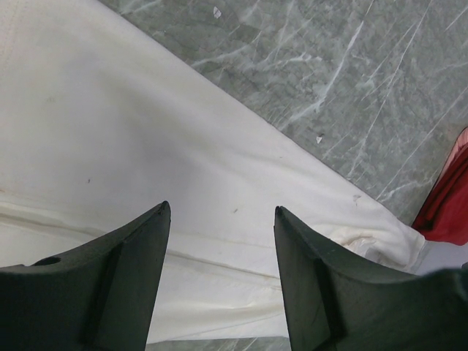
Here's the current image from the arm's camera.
Check: the white cloth at (x=114, y=129) lies to the left of the end effector? (Y/N) Y
Forward distance along the gripper's pointing direction, fingertips to the white cloth at (x=114, y=129) in cm? Number only. 7.2
